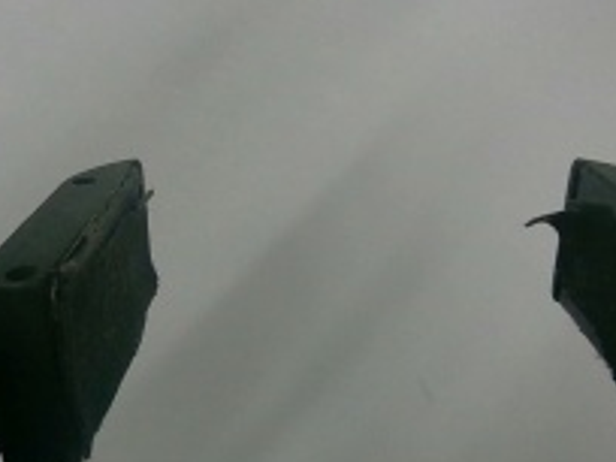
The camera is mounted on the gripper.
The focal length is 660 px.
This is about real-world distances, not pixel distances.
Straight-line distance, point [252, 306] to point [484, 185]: 7.5 cm.
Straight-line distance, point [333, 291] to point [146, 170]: 6.3 cm.
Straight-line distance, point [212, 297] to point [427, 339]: 6.1 cm.
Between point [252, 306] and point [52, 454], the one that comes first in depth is point [52, 454].
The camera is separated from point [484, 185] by 19.1 cm.
